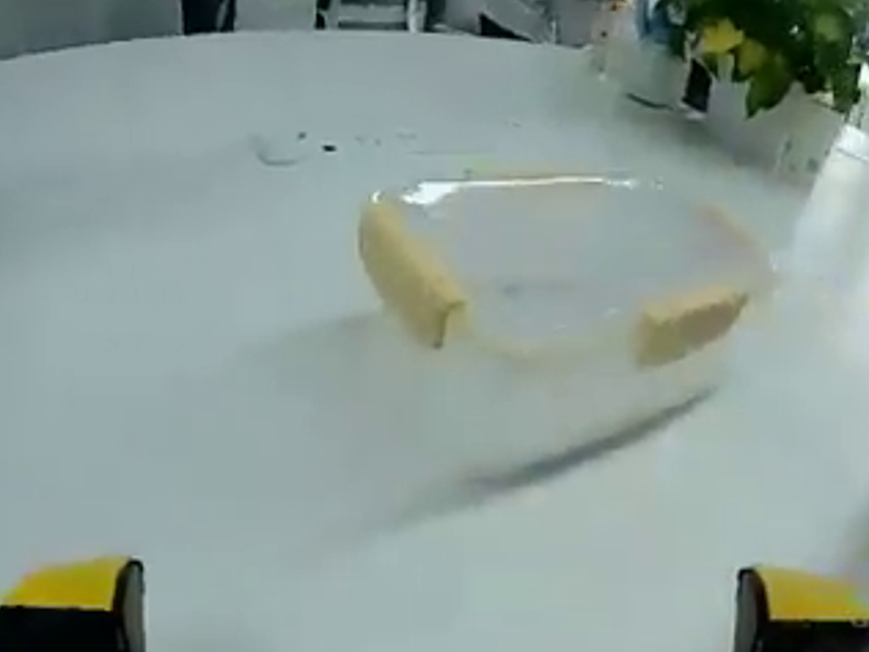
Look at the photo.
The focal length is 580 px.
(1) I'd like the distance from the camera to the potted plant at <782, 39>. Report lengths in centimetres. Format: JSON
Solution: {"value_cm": 57.3}
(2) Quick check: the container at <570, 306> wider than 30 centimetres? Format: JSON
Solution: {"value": false}
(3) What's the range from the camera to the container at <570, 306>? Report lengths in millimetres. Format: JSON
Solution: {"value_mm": 181}
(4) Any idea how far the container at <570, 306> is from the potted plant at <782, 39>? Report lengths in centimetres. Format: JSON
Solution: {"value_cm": 62.6}
